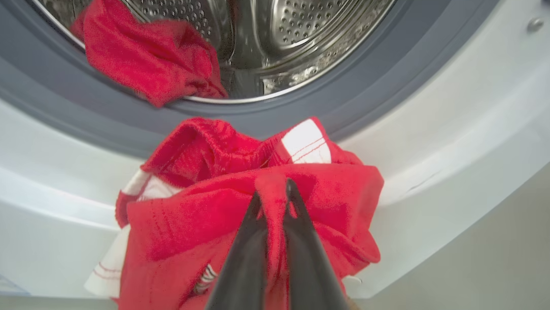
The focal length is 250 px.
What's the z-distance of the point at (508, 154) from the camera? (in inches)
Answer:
around 6.8 in
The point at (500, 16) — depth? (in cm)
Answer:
around 12.2 cm
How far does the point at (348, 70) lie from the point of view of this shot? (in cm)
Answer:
around 17.4 cm
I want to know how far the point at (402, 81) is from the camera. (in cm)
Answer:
around 14.5 cm
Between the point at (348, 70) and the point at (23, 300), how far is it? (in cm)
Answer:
around 49.6 cm
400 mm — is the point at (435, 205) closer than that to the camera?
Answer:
yes
